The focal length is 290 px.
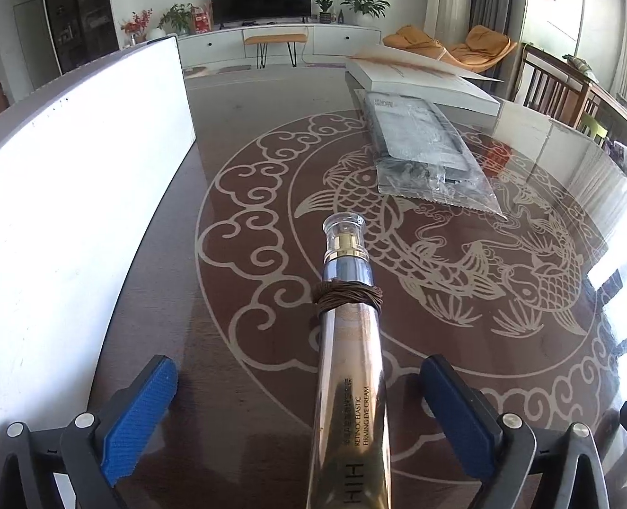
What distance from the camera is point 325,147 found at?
0.225 m

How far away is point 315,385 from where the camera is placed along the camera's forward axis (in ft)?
0.356

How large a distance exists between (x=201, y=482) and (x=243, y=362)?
5.5cm

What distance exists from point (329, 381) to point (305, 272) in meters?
0.065

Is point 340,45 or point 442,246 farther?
point 340,45

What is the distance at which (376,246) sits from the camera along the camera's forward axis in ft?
0.517

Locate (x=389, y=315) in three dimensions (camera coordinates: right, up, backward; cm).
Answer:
(3.5, -2.8, -13.0)

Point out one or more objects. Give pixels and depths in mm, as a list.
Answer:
- glossy table (255,213): 172 mm
- eye-cream tube (348,421): 68 mm

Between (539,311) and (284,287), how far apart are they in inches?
5.92

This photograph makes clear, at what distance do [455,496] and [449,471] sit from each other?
0.042 ft

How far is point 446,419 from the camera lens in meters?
0.080

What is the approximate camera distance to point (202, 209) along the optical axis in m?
0.174

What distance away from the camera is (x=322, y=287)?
0.112m

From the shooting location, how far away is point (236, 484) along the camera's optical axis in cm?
8.0

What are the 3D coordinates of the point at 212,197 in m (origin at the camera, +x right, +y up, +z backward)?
(-0.066, 0.039, -0.181)

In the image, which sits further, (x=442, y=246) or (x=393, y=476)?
(x=442, y=246)

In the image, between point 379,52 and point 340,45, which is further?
point 340,45

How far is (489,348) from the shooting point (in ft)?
0.392
